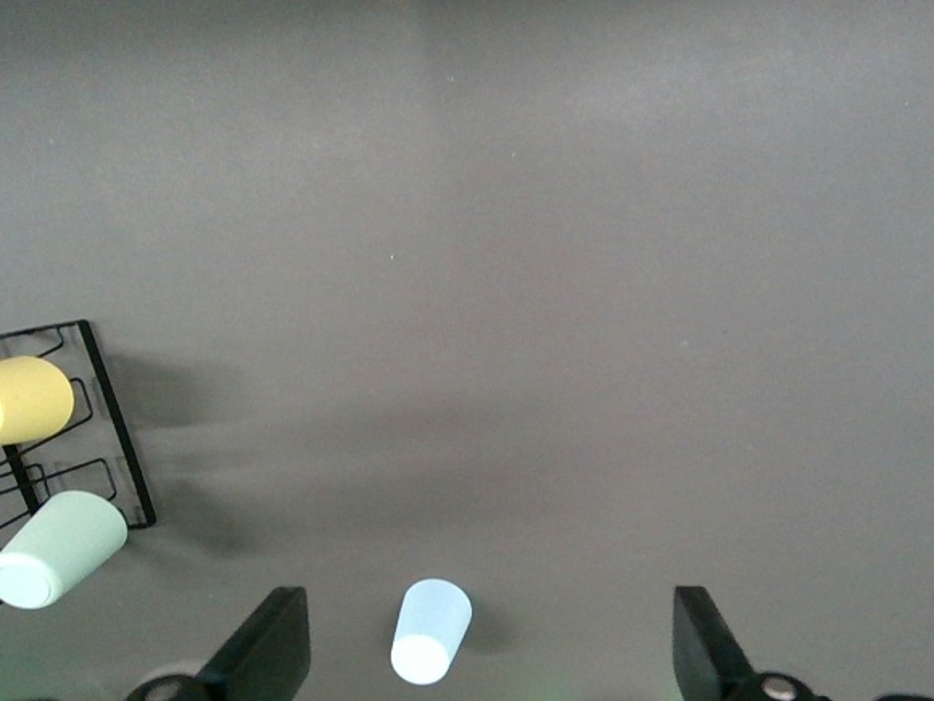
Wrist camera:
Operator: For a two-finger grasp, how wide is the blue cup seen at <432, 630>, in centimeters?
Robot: Probably around 6.8 cm.
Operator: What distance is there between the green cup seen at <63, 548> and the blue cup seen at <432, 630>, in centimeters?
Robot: About 33.3 cm.
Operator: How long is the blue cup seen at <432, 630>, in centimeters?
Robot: around 10.8 cm
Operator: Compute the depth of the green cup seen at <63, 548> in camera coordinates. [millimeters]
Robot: Around 537 mm.
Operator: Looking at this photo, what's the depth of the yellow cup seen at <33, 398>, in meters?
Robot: 0.522 m from the camera.
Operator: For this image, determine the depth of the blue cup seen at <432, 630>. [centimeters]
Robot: Around 60.2 cm.
